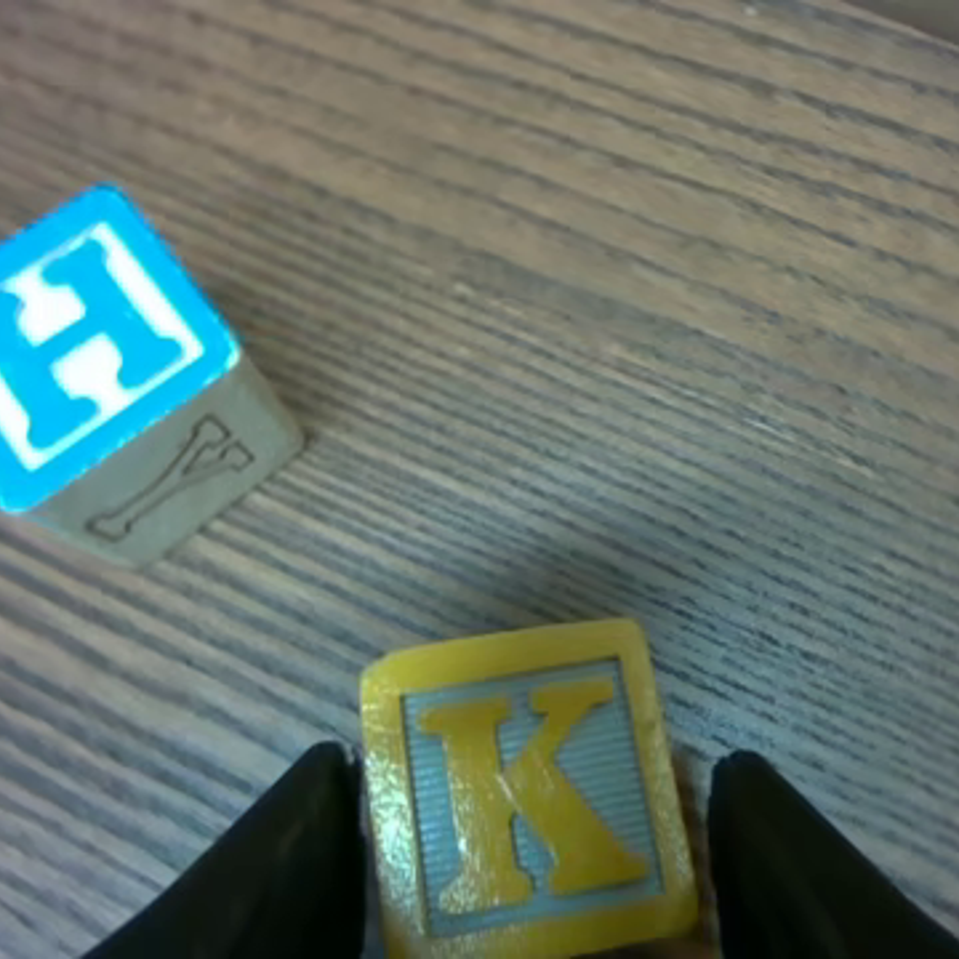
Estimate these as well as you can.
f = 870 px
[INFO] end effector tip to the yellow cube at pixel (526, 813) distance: 1.2cm
